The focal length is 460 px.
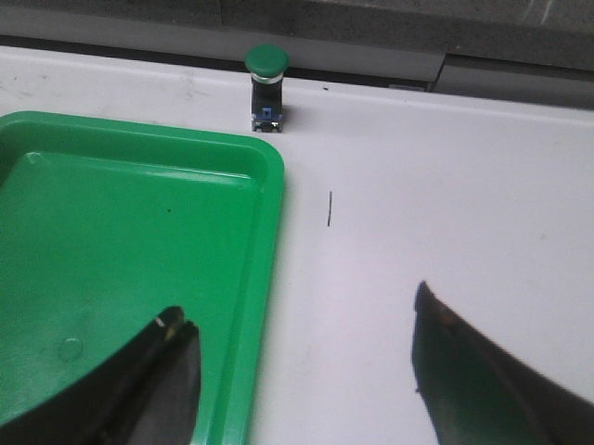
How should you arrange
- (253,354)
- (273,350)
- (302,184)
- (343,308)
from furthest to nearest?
(302,184) → (343,308) → (273,350) → (253,354)

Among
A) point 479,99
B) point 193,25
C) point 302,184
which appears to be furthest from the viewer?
point 479,99

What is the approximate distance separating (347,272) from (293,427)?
0.403 ft

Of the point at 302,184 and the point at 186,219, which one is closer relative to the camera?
the point at 186,219

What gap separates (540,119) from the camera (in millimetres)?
486

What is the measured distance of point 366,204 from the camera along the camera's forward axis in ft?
1.343

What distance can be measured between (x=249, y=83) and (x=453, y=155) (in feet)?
0.732

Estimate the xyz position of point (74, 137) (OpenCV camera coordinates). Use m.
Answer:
(-0.192, -0.065, 0.404)

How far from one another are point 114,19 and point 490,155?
1.303ft

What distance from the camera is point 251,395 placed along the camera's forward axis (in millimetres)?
286

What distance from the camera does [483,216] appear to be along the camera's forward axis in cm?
41.0

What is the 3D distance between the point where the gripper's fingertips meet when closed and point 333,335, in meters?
0.232

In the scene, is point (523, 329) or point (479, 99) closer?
point (523, 329)

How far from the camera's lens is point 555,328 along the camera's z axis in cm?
35.4

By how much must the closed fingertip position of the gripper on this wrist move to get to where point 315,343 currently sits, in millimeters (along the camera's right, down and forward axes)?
(12, 64, 218)

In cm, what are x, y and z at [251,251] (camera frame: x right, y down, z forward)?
(-3.2, 3.1, 35.1)

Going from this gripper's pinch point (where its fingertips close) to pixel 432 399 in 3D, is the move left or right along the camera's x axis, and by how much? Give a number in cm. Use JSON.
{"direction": "right", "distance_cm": 2.8}

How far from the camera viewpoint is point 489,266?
382mm

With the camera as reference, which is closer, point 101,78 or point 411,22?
point 411,22

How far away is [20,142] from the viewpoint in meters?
0.405

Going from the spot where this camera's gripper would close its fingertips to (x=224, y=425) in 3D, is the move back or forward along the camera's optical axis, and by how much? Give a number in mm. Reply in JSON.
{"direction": "forward", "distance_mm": 159}

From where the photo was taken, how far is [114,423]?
0.229 ft

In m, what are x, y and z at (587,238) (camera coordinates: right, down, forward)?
(0.256, 0.024, 0.404)

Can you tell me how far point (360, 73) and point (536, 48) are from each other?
169 mm

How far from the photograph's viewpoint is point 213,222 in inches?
15.22

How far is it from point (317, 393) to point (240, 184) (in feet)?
0.621

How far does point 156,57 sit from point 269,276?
0.307m
